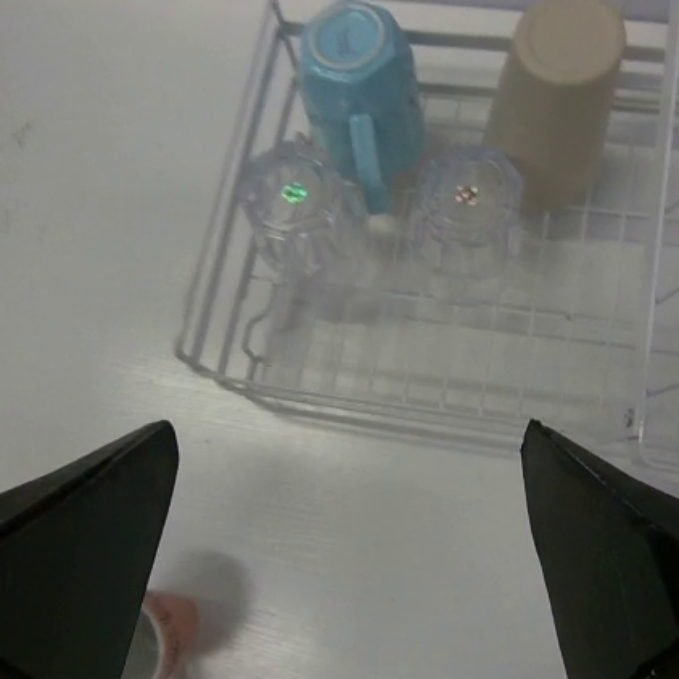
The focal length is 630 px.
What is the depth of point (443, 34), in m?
0.433
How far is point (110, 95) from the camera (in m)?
0.583
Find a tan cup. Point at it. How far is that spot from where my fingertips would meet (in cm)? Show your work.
Where the fingertips would meet: at (345, 440), depth ≈ 14.9 cm
Tan cup: at (554, 98), depth ≈ 35.3 cm
Forward = object depth − fingertip depth = 35.3 − 14.9 = 20.4 cm
Right of the fingertips ≈ 11.0 cm
Down from the fingertips ≈ -16.6 cm
Straight-line distance = √(forward² + right² + down²) = √(20.4² + 11.0² + (-16.6)²) = 28.5 cm
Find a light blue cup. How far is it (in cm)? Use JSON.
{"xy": [358, 79], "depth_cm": 38.0}
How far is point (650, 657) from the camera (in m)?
0.080
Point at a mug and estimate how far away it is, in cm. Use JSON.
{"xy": [168, 621], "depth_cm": 40.3}
